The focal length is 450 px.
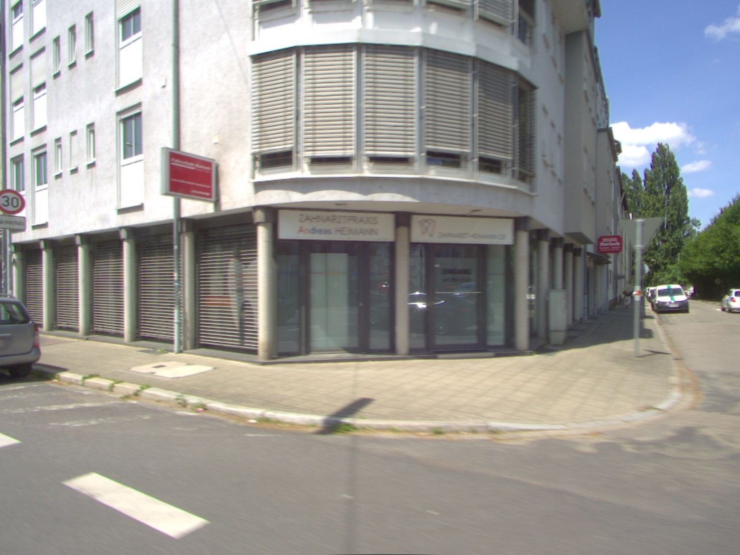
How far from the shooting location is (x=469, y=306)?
978cm

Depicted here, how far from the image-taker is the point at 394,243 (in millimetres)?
9216

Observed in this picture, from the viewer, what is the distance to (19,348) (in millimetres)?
7942

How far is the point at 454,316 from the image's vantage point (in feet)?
31.2

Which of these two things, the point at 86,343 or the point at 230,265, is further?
the point at 86,343

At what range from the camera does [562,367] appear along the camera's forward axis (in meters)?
8.27

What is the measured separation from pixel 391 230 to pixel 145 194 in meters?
5.92

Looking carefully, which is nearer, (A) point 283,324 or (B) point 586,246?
(A) point 283,324

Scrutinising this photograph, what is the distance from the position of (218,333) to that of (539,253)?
788 centimetres

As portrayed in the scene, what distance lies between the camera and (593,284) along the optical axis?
70.1 ft

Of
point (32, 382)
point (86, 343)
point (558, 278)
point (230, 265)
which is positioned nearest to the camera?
point (32, 382)

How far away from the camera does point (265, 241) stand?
27.5 feet

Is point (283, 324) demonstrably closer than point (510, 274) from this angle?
Yes

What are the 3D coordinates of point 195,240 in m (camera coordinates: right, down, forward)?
(-3.83, -0.78, 10.13)

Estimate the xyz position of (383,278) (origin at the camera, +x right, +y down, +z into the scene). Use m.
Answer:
(0.28, 0.02, 9.23)

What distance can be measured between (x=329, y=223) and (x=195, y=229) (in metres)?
3.22

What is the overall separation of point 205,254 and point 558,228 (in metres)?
8.99

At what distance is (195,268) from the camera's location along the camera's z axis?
10087 millimetres

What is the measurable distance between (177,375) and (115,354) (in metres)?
2.88

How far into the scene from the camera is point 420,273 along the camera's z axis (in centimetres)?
937

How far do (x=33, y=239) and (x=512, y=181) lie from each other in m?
15.1

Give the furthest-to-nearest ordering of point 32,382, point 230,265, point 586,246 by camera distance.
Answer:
1. point 586,246
2. point 230,265
3. point 32,382

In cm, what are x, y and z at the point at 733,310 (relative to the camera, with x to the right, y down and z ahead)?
(2265, 195, 2764)
